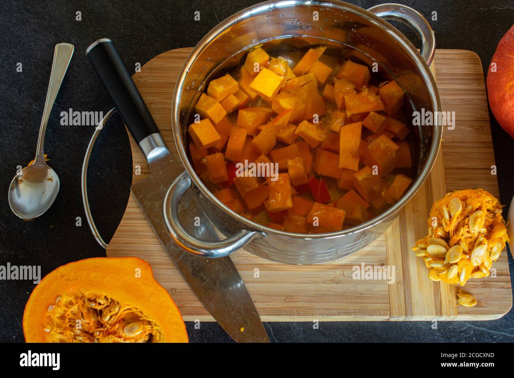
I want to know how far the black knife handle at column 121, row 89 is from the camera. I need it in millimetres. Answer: 623 millimetres.
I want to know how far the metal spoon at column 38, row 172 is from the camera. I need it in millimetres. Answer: 701 millimetres.
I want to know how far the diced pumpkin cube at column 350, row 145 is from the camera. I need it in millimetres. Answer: 595 millimetres.
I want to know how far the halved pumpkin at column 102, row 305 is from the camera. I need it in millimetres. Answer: 596 millimetres.
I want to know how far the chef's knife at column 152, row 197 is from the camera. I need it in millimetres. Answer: 621 millimetres.
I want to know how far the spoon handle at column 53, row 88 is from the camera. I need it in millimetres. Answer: 717 millimetres.
